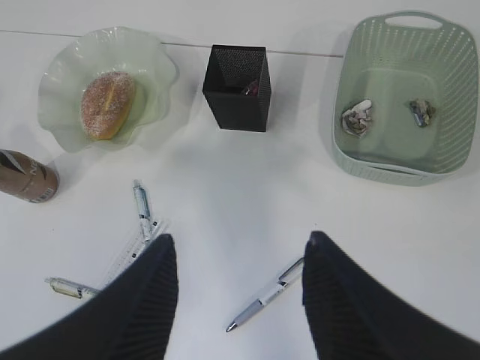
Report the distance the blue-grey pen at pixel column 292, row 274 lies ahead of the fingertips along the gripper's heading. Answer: ~26.5 cm.
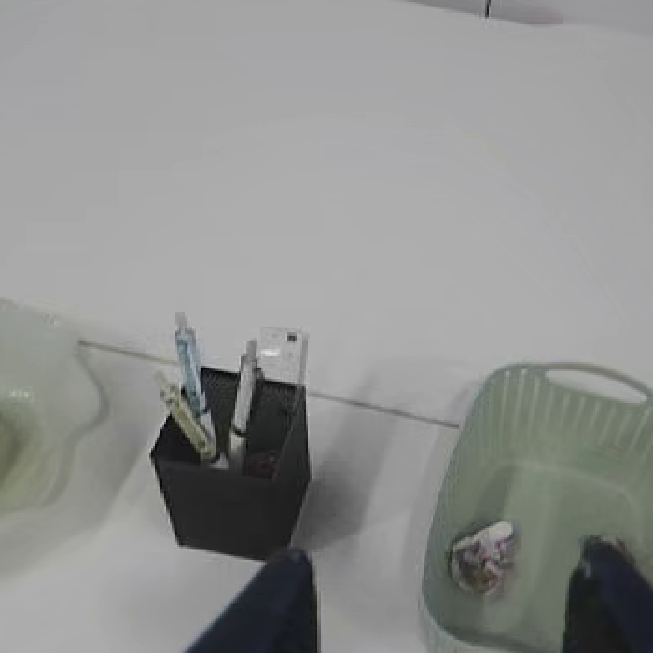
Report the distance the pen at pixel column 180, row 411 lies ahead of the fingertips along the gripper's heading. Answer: ~38.1 cm.
